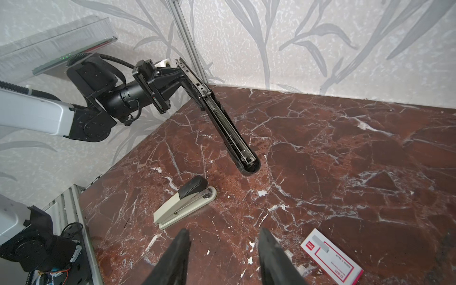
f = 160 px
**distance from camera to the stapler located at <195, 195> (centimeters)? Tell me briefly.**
The stapler located at <195, 195> sits 36 centimeters from the camera.

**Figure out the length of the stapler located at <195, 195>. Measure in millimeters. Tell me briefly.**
The estimated length of the stapler located at <195, 195> is 140 millimeters.

